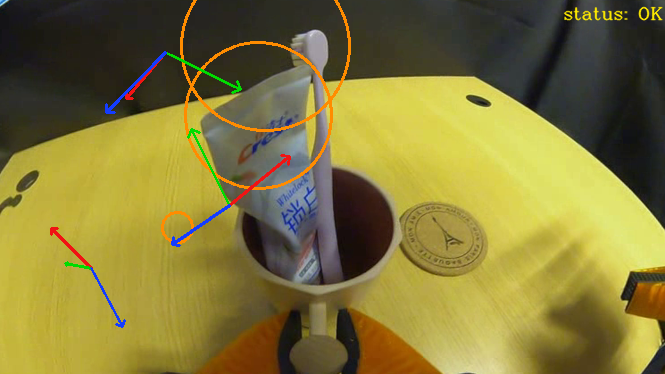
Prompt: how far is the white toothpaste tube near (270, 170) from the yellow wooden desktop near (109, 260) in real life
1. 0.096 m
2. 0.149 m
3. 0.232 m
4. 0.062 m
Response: 3

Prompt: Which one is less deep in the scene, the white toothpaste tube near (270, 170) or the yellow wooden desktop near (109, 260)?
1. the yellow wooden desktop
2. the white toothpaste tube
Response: 2

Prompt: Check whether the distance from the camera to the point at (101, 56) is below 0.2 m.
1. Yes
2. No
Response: 2

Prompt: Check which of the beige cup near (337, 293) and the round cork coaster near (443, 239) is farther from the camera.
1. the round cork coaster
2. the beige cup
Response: 1

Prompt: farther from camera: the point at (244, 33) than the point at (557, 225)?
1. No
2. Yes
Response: 2

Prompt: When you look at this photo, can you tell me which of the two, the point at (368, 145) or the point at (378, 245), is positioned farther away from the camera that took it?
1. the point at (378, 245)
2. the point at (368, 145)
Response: 2

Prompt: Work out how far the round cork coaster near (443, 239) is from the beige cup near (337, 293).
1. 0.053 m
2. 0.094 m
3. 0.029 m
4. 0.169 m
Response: 4

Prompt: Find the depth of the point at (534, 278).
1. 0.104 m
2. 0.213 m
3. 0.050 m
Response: 2

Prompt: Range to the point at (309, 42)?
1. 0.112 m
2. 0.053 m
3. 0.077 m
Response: 1

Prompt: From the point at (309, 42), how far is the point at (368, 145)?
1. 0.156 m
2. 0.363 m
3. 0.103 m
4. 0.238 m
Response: 4

